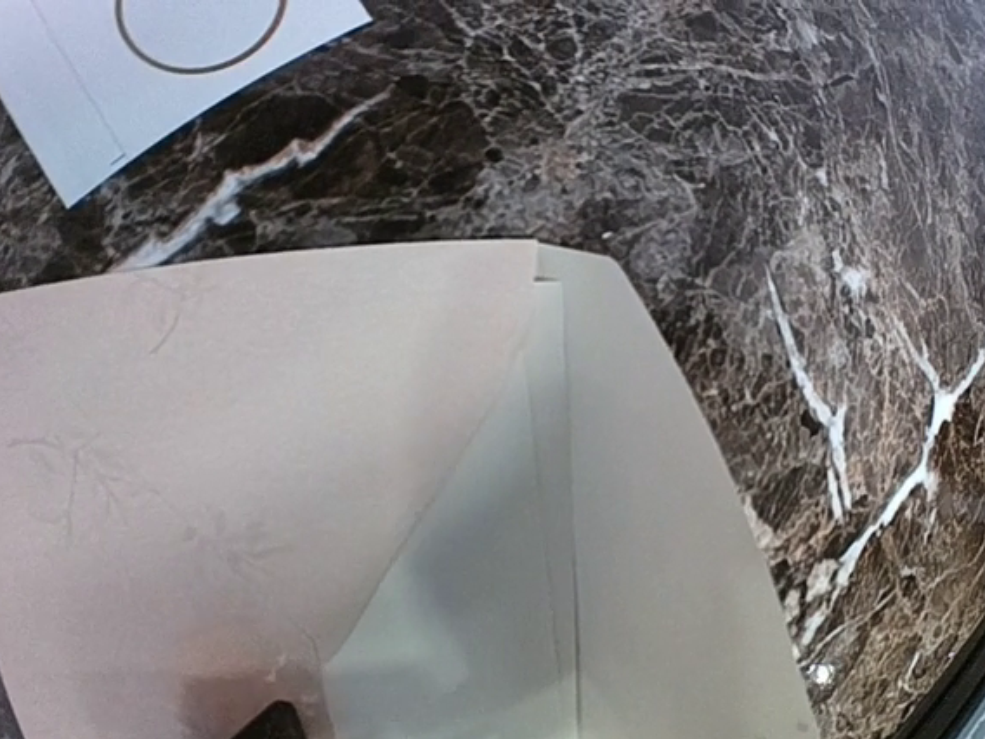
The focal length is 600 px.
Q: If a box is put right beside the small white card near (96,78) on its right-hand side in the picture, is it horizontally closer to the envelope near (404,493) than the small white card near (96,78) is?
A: yes
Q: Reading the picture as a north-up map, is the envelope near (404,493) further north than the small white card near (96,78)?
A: no
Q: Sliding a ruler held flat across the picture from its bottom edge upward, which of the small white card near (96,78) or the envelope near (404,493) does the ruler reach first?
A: the envelope
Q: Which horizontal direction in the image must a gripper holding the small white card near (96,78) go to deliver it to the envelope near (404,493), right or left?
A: right
